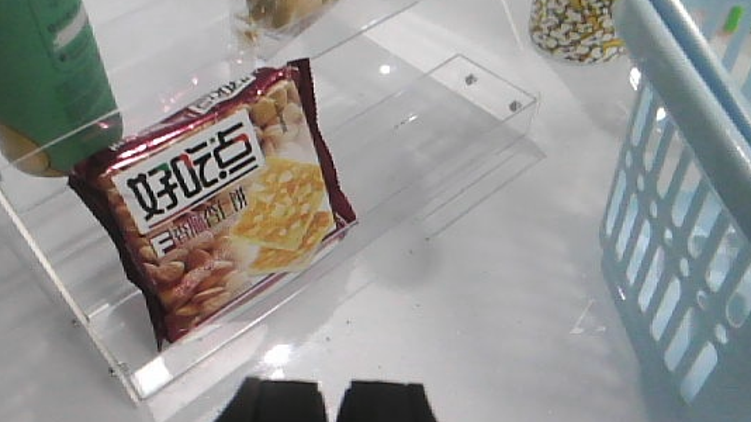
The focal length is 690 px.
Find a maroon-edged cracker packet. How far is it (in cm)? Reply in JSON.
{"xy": [218, 200], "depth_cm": 37.0}
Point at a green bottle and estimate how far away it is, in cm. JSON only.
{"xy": [13, 24], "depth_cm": 30.0}
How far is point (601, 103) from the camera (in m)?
0.54
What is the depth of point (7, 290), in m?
0.45
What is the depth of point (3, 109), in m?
0.33
